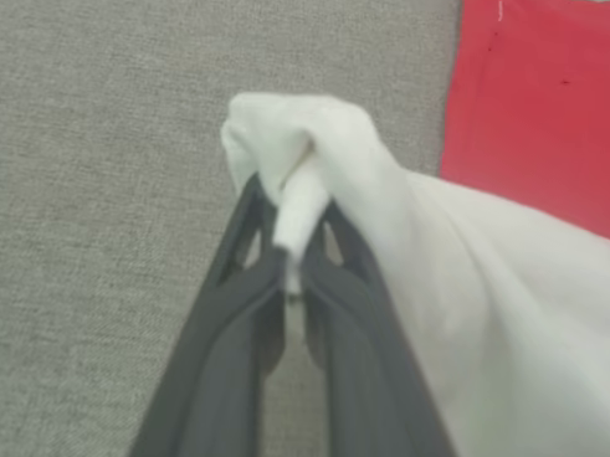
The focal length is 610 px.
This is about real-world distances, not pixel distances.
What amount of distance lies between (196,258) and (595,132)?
18.1cm

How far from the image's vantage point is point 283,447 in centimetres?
16.4

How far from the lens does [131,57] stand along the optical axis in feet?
0.798

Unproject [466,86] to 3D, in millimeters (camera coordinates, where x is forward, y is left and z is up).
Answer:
(265, -72, 64)

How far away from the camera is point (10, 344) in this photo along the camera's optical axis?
6.59 inches

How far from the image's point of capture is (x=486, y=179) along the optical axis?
0.230 metres

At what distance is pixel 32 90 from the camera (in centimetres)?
22.2

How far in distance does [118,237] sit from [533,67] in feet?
0.684

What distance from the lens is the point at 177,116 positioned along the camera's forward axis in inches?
8.89

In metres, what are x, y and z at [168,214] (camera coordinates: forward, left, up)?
(0.198, 0.044, 0.005)

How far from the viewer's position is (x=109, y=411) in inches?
6.38

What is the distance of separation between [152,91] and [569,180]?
168mm

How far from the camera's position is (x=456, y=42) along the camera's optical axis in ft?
0.961

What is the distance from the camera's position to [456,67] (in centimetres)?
27.3

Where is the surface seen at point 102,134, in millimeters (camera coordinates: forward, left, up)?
(214, 72, 33)

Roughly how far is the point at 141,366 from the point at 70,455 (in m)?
0.026

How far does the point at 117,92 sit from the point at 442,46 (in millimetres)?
156

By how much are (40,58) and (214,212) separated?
10.1 centimetres
